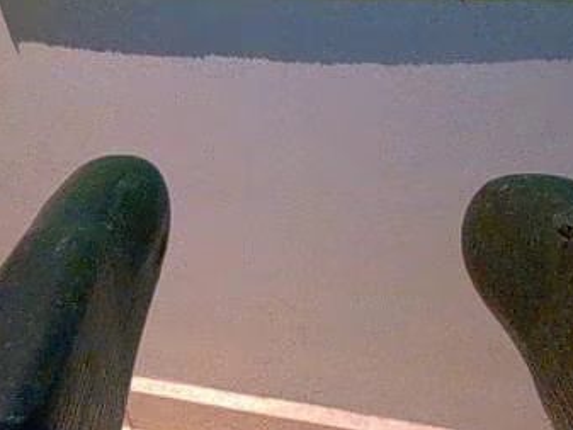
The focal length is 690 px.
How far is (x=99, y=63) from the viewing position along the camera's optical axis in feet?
1.787

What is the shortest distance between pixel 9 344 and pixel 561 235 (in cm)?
6.2

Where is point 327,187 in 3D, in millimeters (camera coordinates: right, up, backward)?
(33, 24, -580)

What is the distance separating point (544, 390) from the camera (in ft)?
0.293

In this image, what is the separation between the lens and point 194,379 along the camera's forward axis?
2.777 feet

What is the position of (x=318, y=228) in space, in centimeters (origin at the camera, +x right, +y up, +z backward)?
(2.7, -1.1, -61.5)

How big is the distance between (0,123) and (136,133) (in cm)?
14.1

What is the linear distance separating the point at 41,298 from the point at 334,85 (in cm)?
46.1

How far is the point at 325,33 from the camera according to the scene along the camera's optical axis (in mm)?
480

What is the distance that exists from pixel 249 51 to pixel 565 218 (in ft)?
1.457

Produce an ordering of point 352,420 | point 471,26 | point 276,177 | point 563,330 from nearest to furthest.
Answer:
point 563,330 < point 471,26 < point 276,177 < point 352,420

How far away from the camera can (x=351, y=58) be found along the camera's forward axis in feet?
1.610

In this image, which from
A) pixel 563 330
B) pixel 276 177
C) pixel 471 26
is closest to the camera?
pixel 563 330

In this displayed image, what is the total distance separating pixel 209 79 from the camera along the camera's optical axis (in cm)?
53.1

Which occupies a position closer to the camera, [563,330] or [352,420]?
[563,330]

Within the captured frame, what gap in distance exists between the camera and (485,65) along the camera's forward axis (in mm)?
470

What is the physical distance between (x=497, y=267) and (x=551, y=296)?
0.015 m

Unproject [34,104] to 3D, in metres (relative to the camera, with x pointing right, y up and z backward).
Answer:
(-0.224, 0.098, -0.594)

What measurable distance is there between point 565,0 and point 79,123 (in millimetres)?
402

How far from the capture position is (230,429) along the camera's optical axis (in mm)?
873

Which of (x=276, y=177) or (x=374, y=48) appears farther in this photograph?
(x=276, y=177)

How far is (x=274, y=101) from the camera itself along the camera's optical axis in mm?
531
